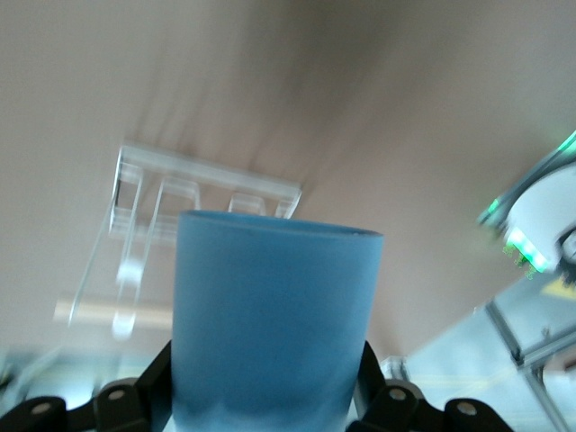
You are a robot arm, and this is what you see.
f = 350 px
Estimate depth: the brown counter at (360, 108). 38.9 centimetres
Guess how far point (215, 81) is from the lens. 34.5 centimetres
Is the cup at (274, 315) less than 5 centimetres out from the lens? No
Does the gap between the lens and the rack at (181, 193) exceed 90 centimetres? No
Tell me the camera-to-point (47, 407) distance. 10.1 centimetres
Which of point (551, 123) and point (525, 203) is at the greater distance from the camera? Point (525, 203)
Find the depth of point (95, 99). 34.1 centimetres
